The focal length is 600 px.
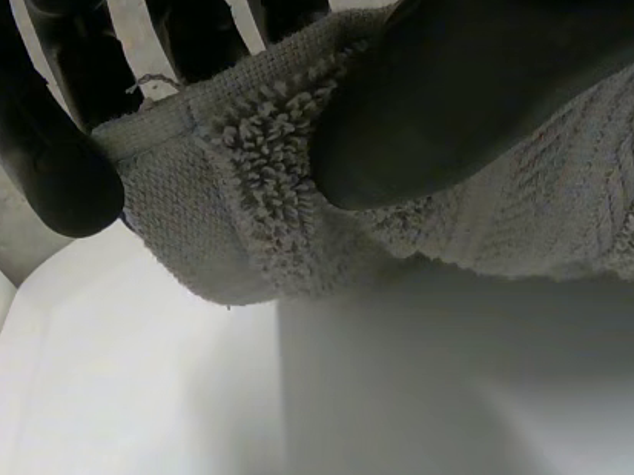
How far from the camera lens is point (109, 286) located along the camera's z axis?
0.48 metres

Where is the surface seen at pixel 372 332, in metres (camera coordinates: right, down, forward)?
(0.023, 0.041, 0.265)

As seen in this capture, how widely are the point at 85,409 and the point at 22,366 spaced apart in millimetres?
133

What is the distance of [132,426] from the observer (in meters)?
0.30

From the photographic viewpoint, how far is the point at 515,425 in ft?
0.64

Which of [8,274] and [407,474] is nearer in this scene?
[407,474]

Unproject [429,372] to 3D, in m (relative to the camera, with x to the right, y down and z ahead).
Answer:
(0.041, 0.050, 0.229)

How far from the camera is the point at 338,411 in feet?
0.78

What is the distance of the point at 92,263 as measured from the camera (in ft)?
1.78

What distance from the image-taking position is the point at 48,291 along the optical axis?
54.7 centimetres

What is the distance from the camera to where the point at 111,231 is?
594 millimetres

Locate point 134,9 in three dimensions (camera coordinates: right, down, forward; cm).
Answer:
(-18.0, -22.5, 57.8)

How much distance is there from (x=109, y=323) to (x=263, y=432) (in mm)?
211

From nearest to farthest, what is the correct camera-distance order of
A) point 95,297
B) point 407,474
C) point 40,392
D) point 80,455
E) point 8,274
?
point 407,474 → point 80,455 → point 40,392 → point 95,297 → point 8,274

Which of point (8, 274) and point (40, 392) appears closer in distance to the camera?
point (40, 392)

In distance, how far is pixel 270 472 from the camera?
230 mm

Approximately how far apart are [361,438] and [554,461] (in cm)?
6.7

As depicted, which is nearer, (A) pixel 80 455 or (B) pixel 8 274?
(A) pixel 80 455

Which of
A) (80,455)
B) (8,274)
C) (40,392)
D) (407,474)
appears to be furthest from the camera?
(8,274)

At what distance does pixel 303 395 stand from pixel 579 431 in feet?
0.36

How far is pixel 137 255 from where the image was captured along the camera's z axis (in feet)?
1.63

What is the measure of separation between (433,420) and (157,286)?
267mm

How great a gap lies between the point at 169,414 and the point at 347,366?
10.1 centimetres
